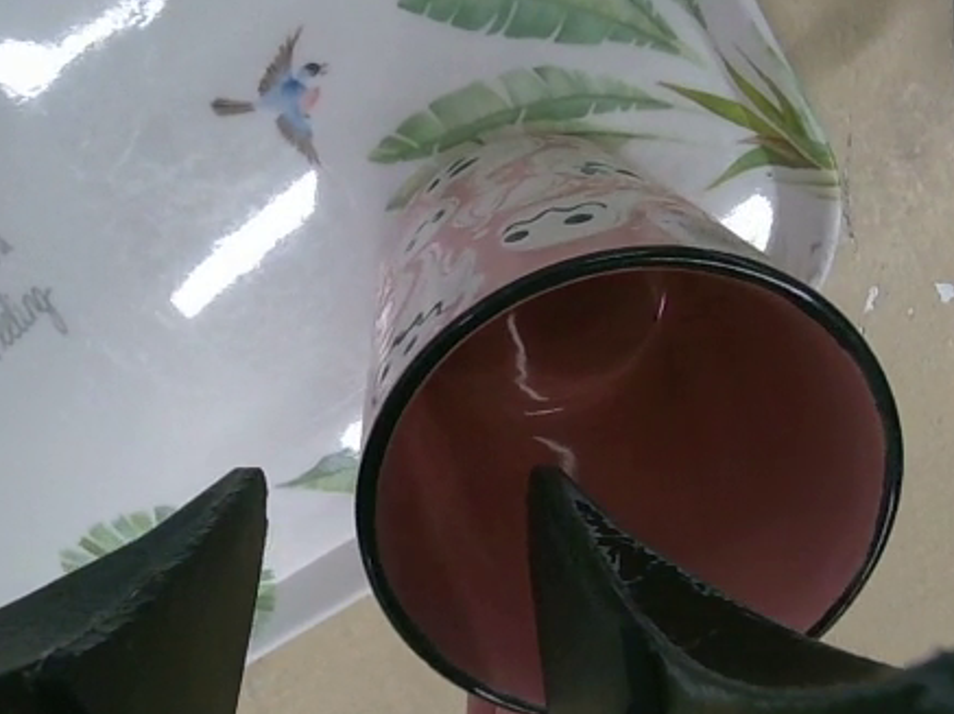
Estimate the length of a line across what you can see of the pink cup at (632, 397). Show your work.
Physical span: about 7.9 cm
Edge pixels: (364, 567), (807, 287)
Span in pixels = sqrt((807 - 364)^2 + (567 - 287)^2) = 524 px
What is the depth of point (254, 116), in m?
0.23
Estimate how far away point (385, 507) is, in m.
0.14
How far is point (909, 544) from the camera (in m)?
0.28
